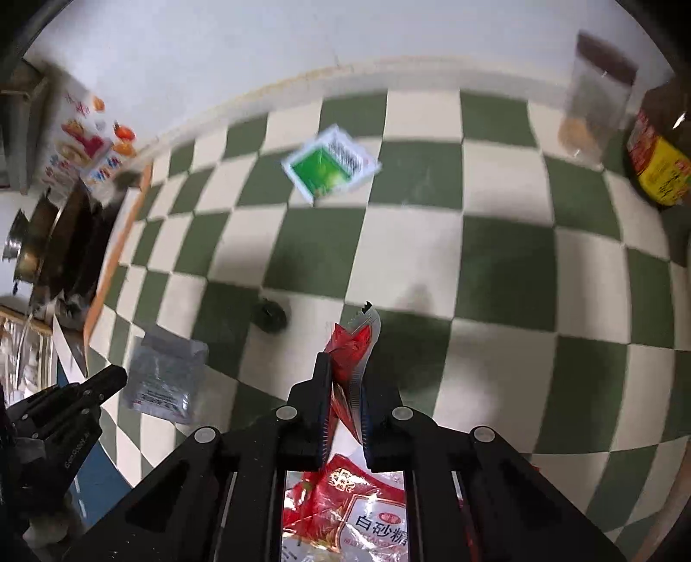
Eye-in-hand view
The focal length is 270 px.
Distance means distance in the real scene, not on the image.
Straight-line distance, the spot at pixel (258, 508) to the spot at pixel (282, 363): 6.5 in.
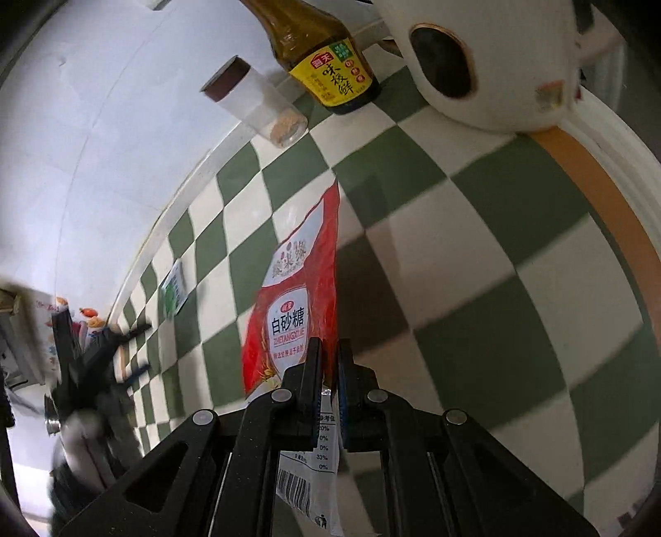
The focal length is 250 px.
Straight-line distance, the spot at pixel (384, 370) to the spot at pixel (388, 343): 0.7 in.
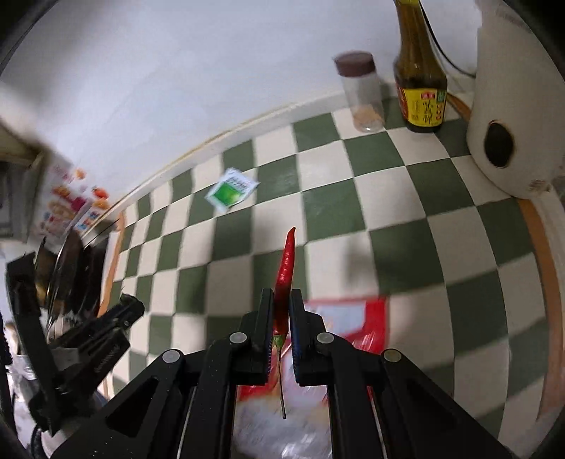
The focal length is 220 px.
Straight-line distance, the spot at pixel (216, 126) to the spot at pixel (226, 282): 12.0 in.
